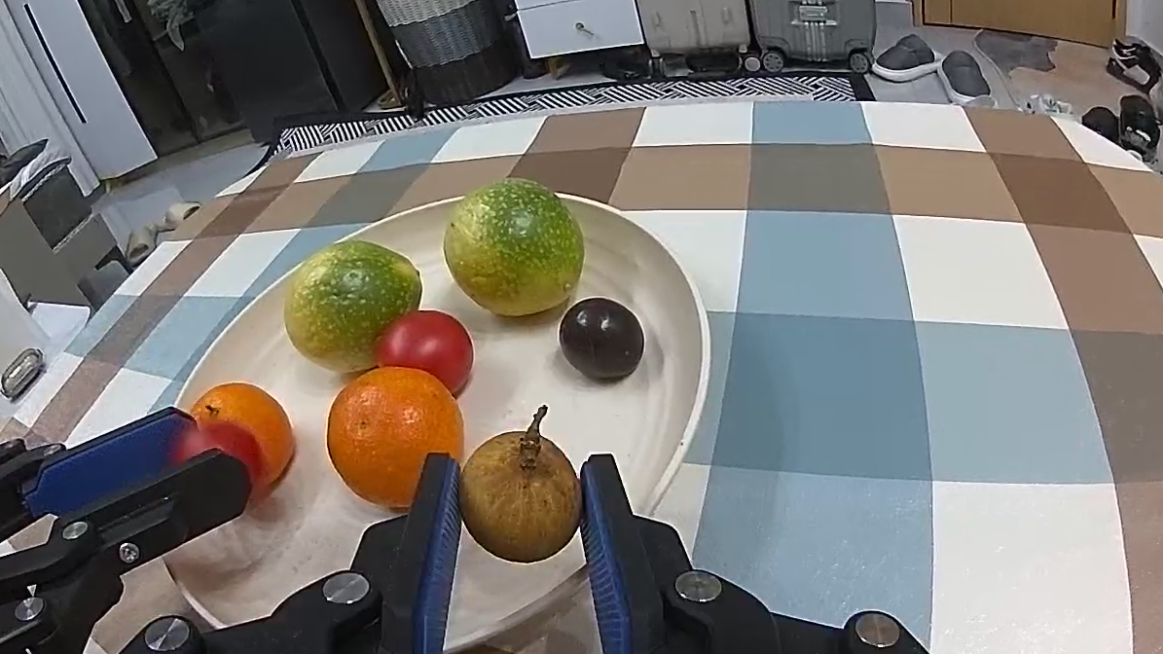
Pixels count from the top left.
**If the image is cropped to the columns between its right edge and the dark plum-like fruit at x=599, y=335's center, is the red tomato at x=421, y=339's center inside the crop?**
no

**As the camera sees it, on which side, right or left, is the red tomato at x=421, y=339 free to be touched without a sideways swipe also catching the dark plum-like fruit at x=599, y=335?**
left

